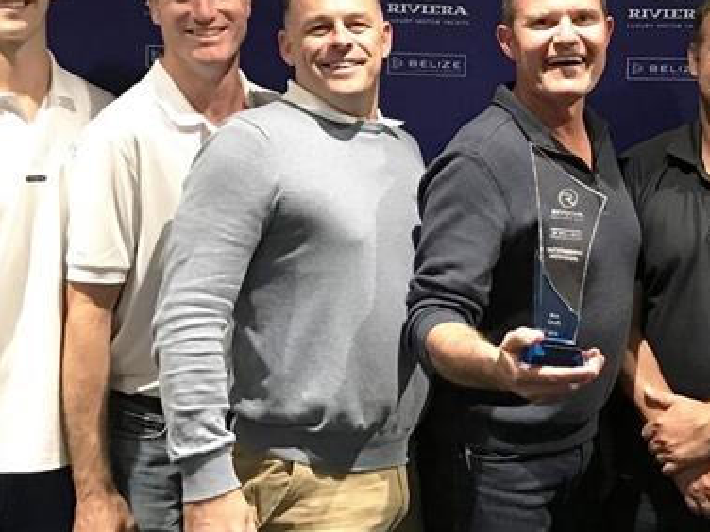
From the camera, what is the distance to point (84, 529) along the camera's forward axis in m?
2.47

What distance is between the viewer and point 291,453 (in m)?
2.35

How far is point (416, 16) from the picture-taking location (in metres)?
3.14

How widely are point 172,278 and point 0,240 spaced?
41cm

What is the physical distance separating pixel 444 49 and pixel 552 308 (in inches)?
42.5

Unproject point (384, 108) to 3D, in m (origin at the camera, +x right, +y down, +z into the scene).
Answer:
(0.07, -0.38, 3.16)

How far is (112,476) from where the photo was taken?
8.36 ft

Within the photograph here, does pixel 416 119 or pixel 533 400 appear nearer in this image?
pixel 533 400

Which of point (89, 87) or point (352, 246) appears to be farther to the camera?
point (89, 87)

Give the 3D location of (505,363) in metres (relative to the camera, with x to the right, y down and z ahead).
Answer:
(0.24, 0.15, 2.08)

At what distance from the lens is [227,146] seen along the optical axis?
2.30 metres

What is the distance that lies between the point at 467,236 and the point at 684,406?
0.60 m

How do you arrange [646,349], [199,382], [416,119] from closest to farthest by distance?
1. [199,382]
2. [646,349]
3. [416,119]

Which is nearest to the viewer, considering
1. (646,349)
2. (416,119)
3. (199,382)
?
(199,382)

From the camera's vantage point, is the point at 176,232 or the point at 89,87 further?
the point at 89,87

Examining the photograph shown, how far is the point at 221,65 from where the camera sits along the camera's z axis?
101 inches

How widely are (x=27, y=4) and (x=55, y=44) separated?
23.5 inches

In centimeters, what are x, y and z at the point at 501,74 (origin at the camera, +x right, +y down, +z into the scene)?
(35, -46, 314)

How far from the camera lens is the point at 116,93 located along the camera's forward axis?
10.3ft

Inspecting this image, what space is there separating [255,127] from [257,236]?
0.20 m

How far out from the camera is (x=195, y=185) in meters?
2.30

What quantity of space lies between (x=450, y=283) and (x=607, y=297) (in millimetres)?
350

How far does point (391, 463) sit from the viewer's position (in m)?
2.42
